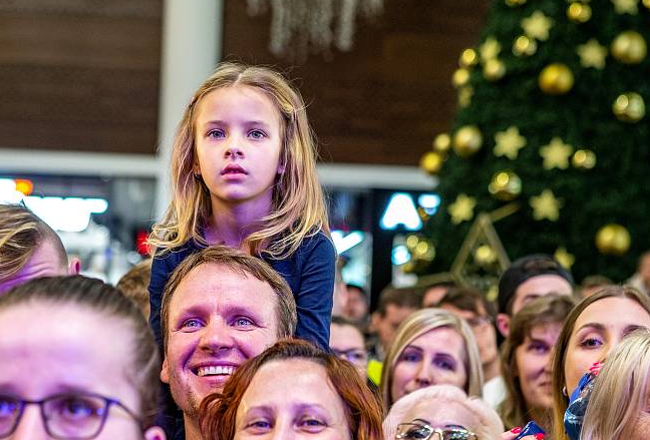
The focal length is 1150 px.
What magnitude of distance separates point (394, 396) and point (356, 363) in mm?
429

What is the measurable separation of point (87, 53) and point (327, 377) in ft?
37.1

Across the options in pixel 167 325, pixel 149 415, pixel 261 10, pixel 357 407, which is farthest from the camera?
pixel 261 10

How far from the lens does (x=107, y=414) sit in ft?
5.68

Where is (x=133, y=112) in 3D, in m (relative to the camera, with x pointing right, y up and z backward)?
(-2.21, 1.24, -13.33)

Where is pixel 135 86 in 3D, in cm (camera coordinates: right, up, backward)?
(-219, 154, -1332)

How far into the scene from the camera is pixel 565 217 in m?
7.16

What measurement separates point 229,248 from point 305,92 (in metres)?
10.2

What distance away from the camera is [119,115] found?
13296mm

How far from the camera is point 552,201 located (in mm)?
7168

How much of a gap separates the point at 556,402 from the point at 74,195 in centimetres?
1039

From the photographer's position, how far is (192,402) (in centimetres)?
276

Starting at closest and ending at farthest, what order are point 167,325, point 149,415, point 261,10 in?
point 149,415, point 167,325, point 261,10

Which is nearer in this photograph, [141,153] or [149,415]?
[149,415]

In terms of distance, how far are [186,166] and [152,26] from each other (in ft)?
33.1

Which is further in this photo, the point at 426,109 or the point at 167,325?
the point at 426,109

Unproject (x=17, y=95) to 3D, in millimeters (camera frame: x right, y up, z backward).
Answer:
(-3518, 1423, -13194)

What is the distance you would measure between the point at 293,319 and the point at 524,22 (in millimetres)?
4916

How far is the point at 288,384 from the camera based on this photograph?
8.00 feet

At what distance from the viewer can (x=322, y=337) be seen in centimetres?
316

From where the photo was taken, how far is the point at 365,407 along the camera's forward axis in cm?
247

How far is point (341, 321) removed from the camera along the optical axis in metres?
5.08

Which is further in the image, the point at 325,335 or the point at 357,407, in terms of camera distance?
the point at 325,335
